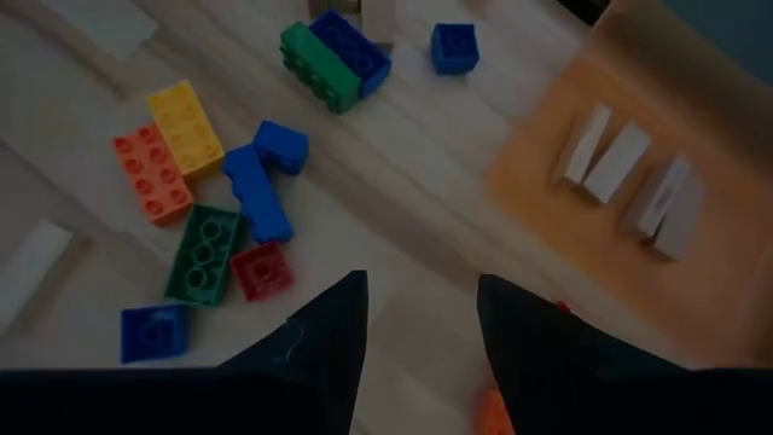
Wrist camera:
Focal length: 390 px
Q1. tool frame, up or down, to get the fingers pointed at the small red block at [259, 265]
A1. Shift down.

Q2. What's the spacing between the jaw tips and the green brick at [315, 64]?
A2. About 220 mm straight-line.

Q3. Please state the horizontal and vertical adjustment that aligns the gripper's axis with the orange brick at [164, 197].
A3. Shift 160 mm left and 21 mm down.

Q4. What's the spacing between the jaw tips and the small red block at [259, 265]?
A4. About 177 mm straight-line.

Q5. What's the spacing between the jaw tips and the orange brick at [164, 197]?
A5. About 220 mm straight-line.

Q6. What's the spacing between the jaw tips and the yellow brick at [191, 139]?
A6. About 228 mm straight-line.

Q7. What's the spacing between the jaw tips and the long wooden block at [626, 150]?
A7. About 284 mm straight-line.

